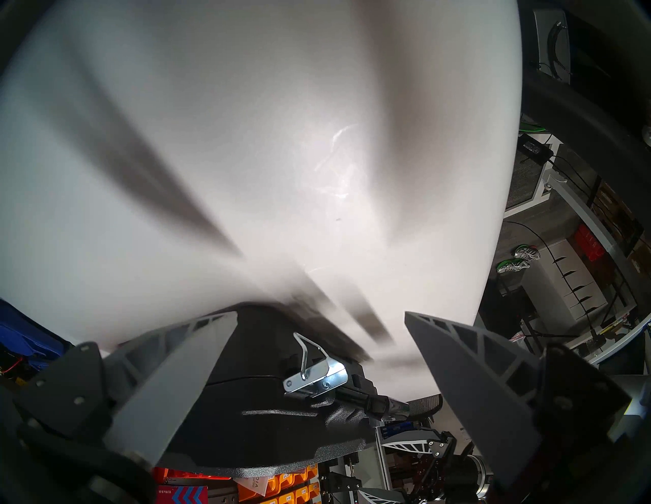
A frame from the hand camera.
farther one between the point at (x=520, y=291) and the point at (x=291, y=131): the point at (x=520, y=291)
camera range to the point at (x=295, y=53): 7.1 centimetres
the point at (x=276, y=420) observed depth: 14.2 centimetres
